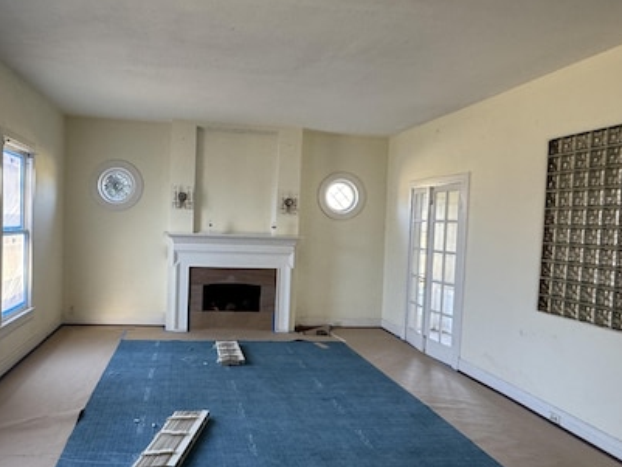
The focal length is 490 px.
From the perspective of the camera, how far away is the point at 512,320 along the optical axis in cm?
442

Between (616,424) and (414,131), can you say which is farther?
(414,131)

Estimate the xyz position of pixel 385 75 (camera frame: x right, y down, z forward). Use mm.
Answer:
(585, -1293, 4135)

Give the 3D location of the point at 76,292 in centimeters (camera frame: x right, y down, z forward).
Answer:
(-310, 78, 609)

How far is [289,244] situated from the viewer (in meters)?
6.47

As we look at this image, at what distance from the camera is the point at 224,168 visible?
6.45 m

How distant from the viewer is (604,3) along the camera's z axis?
113 inches

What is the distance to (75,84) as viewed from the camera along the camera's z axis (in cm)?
445

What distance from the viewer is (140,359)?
473 centimetres

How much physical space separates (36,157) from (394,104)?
372 cm

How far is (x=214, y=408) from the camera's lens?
3.59m

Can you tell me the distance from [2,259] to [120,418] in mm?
1784

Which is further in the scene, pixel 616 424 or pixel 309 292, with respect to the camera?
pixel 309 292

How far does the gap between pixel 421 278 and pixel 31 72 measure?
474 centimetres

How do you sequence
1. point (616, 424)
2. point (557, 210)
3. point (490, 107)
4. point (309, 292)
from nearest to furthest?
point (616, 424) → point (557, 210) → point (490, 107) → point (309, 292)

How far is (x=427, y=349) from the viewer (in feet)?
18.9

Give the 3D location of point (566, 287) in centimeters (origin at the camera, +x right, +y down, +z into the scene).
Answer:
(187, 41, 391)

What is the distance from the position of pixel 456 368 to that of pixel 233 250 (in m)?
2.95

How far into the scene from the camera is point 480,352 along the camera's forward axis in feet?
15.8

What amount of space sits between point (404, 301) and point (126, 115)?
423 cm

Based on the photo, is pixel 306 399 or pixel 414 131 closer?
pixel 306 399

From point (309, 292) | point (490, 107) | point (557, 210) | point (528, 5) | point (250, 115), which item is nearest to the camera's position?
point (528, 5)

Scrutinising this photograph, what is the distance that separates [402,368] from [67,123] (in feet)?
16.3
